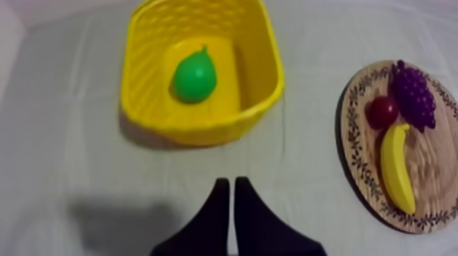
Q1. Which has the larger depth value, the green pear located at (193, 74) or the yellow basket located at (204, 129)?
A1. The green pear is further.

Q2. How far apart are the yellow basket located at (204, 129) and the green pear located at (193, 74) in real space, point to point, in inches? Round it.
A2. Somewhere around 5 inches.

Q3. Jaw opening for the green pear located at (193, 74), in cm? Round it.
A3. Just about 6 centimetres.

